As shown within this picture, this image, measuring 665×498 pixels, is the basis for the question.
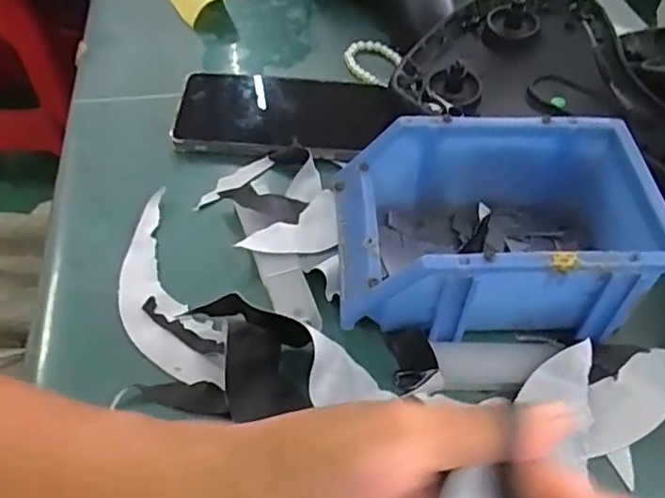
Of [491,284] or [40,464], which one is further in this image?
[491,284]

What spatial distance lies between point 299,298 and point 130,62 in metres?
0.34

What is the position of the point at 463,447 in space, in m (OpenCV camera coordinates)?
(0.041, 0.063, 0.194)

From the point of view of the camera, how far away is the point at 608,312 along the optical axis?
333mm

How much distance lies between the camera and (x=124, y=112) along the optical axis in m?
0.49

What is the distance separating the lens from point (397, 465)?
19.1cm

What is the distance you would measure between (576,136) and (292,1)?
1.207 ft

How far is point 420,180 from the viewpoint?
410 millimetres

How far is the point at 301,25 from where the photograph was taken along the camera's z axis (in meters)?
0.60

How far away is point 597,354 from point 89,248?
12.48 inches

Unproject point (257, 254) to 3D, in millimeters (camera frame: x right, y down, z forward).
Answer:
(-47, 3, 383)

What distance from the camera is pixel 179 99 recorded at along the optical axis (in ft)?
1.61

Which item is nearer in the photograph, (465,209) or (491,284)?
(491,284)

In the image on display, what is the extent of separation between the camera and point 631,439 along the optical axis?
0.32m

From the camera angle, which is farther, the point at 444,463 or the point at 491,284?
the point at 491,284

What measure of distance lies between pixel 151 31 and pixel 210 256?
11.34 inches

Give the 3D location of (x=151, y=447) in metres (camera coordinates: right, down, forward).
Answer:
(-0.062, 0.068, 0.212)

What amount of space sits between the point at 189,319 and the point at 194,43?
0.32 metres

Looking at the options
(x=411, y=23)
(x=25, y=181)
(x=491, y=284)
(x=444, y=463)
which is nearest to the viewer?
(x=444, y=463)

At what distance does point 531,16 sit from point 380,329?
0.936 ft

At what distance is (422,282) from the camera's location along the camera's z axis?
309 millimetres

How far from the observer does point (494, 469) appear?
7.80 inches

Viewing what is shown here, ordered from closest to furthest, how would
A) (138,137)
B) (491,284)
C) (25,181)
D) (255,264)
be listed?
(491,284), (255,264), (138,137), (25,181)
